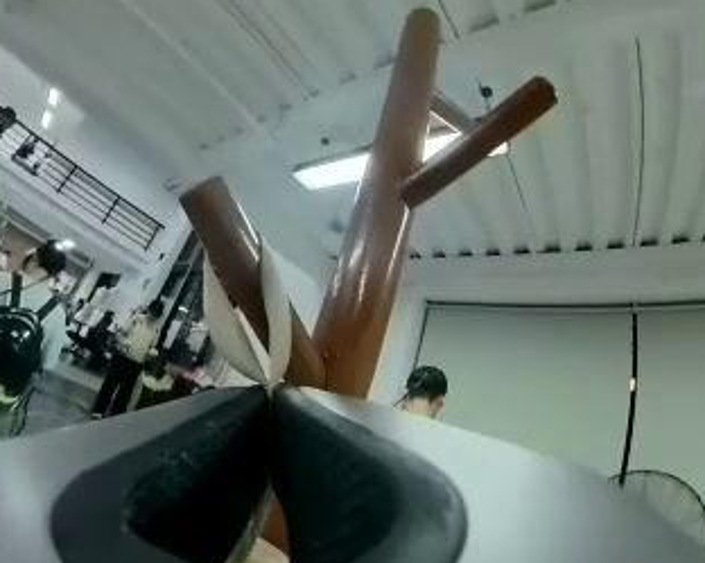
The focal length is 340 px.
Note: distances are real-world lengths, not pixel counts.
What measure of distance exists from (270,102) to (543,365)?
315.0cm

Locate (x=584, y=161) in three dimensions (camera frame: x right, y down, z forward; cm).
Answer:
(157.7, -71.4, 207.1)

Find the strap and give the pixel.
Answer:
(276, 326)

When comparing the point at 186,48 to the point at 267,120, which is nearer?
the point at 186,48

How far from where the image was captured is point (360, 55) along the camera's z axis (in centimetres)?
170.0

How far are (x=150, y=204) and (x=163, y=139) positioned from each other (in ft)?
6.885

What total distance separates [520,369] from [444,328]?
85.4cm

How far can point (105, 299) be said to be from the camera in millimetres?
4014

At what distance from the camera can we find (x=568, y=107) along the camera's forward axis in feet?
5.627

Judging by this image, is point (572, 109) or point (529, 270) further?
point (529, 270)

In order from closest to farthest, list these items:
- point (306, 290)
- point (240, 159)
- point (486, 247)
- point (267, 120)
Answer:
1. point (267, 120)
2. point (240, 159)
3. point (486, 247)
4. point (306, 290)

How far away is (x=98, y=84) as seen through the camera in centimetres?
193.2

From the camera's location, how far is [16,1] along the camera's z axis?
1162mm

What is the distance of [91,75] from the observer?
1.870 meters

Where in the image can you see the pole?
[376,211]

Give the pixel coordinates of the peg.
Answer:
[222,243]

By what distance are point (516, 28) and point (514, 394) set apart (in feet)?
9.248

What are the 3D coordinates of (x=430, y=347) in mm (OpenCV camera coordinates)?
(808, 681, 3654)

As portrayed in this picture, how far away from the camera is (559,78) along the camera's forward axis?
1.554 metres

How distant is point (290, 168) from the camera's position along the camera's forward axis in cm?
282.2
